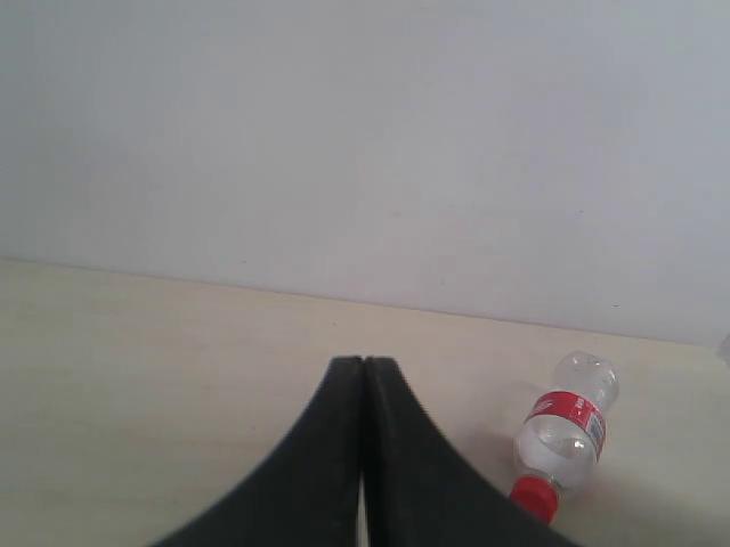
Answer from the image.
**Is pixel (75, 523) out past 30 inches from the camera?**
No.

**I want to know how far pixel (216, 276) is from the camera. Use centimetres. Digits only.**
68.5

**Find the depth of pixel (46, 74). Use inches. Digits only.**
22.4

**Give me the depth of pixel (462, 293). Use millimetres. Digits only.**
713

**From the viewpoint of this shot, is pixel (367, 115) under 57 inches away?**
Yes.

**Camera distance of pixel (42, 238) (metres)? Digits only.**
0.651

